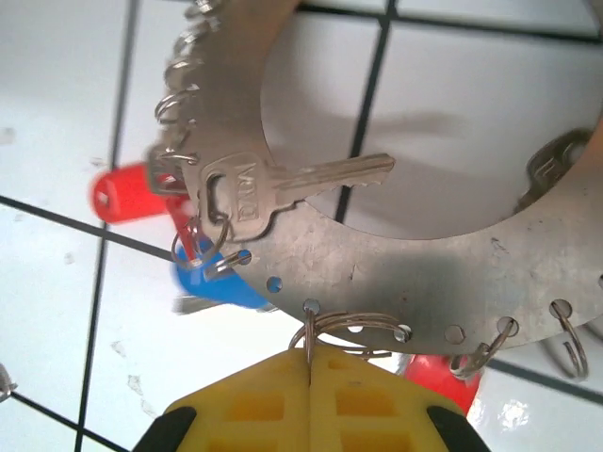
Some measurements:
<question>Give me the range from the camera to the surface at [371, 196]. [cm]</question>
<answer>12.6</answer>
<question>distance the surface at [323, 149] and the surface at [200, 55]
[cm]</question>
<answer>4.9</answer>
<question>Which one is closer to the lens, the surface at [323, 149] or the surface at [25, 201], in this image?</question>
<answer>surface at [323, 149]</answer>
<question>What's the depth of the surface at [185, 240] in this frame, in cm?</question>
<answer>14.0</answer>
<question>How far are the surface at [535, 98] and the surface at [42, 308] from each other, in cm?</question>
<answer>22.1</answer>
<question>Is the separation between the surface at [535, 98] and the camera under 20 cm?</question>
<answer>yes</answer>
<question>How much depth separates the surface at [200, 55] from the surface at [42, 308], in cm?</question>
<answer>6.6</answer>
